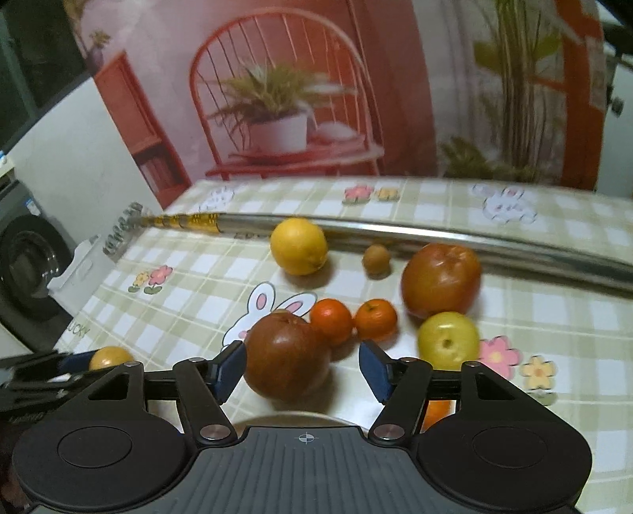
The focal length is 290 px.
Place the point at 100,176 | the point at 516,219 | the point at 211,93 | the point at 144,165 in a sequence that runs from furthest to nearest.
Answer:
the point at 100,176
the point at 144,165
the point at 211,93
the point at 516,219

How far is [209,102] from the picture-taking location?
0.573 meters

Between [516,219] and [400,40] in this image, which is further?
[400,40]

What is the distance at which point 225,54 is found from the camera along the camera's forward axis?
1.545 ft

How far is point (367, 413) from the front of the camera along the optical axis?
7.55 inches

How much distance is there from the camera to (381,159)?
573 mm

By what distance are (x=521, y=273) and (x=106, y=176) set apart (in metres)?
1.476

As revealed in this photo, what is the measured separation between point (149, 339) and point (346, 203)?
0.977ft

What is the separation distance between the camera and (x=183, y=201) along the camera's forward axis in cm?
55.4

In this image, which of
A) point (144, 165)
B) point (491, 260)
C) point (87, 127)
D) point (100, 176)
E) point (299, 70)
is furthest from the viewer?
point (100, 176)

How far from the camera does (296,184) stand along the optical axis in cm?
45.9

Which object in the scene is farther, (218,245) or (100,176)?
(100,176)

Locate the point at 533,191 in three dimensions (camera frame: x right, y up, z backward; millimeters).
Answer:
(307, 114, -297)

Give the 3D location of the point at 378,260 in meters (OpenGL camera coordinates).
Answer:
(0.068, 0.015, -0.268)

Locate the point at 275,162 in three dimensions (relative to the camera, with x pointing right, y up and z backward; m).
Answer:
(-0.067, 0.268, -0.658)

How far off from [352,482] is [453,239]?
0.250 metres

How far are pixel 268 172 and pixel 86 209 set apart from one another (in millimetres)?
1071

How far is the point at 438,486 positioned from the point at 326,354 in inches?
6.21

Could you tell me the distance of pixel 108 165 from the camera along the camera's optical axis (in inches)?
41.61

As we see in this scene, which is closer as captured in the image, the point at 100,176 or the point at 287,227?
the point at 287,227

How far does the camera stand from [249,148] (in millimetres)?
651

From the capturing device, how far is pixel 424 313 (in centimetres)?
20.7

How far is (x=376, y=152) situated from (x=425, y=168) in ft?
0.354
